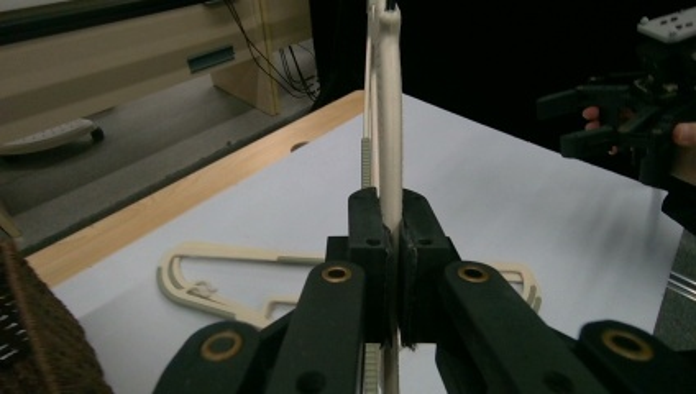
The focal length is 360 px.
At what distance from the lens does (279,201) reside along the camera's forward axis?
48.9 cm

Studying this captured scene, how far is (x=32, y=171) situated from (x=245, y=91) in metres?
1.000

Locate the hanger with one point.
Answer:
(389, 107)

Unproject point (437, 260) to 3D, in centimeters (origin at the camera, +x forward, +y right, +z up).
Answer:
(7.8, 1.9, -1.4)

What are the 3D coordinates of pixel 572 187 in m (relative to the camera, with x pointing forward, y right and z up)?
(0.510, 0.322, 0.013)

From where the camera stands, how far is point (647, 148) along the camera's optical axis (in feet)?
0.986

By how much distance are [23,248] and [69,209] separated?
0.196 m

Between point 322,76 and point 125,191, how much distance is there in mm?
962

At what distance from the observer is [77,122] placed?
5.195 ft

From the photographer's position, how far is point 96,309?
0.368m

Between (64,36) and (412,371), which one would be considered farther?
(64,36)

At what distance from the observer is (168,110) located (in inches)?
74.32

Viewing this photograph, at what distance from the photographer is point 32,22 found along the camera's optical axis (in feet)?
2.630

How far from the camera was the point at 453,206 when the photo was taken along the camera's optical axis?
483 mm

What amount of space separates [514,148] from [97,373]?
607 mm

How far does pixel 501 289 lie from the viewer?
66 millimetres

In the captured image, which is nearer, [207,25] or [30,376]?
[30,376]

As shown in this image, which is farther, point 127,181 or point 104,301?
point 127,181
